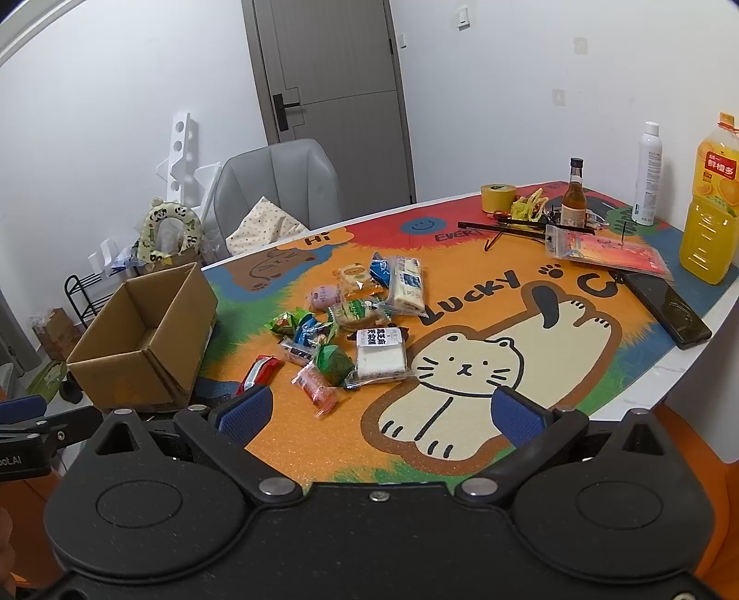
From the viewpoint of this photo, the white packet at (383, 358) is 14.4 inches away.
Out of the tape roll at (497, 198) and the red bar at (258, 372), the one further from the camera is the tape roll.
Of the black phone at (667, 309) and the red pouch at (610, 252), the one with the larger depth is the red pouch.
